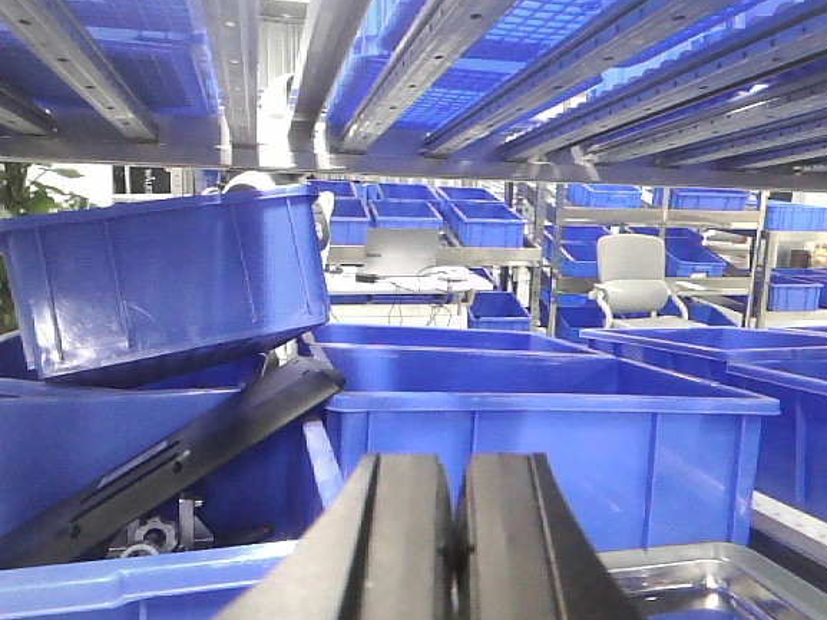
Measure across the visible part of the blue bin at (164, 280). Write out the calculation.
Real size: about 20.0 cm
Opposite edges: (154, 201), (177, 371)
Apparent size = sqrt((177 - 154)^2 + (371 - 201)^2) = 172 px
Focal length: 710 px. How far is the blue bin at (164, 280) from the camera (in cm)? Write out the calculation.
Distance from the camera = focal length * real size / apparent size = 710 * 20.0 / 172 = 82.6 cm
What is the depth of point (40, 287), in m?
0.751
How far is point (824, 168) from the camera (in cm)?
143.5
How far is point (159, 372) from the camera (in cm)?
84.4
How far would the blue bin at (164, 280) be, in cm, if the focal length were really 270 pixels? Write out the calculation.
Distance from the camera = focal length * real size / apparent size = 270 * 20.0 / 172 = 31.4 cm
